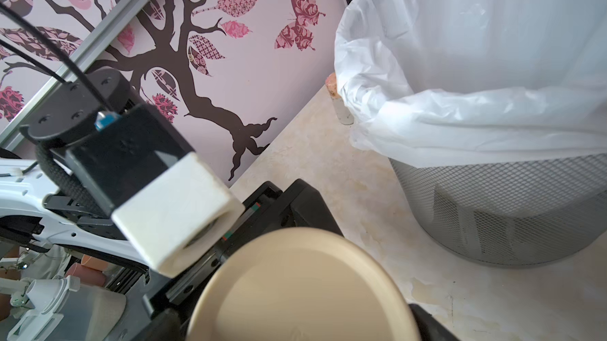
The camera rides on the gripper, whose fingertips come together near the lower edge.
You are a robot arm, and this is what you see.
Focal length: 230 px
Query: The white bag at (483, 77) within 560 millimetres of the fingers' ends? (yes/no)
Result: yes
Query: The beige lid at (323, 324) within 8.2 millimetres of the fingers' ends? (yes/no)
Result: no
